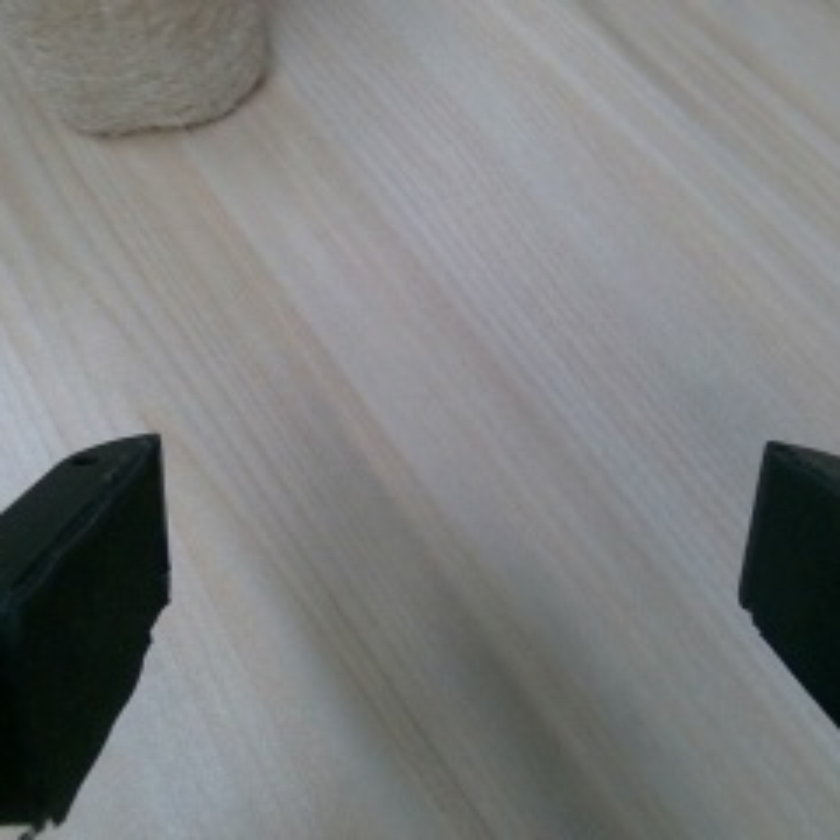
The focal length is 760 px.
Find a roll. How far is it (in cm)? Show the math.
Position in the image: (134, 61)
Endpoints: (26, 68), (267, 68)
Apparent span = 267 - 26 = 241 px
True span ≈ 5.1 cm
Distance from the camera = focal length × true span / apparent span = 760 × 5.1 / 241 = 16.1 cm
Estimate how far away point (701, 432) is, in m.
0.153
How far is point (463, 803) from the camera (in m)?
0.138
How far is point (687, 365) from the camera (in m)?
0.156
